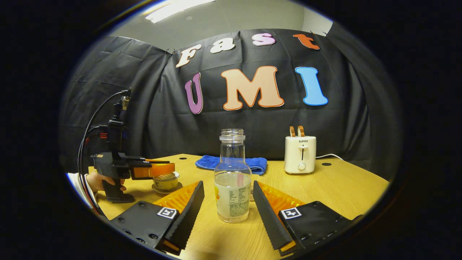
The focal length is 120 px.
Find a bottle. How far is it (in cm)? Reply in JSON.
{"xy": [232, 181], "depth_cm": 14.2}
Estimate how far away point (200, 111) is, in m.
0.790
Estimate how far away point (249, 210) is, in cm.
18.2
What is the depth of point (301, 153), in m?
0.344
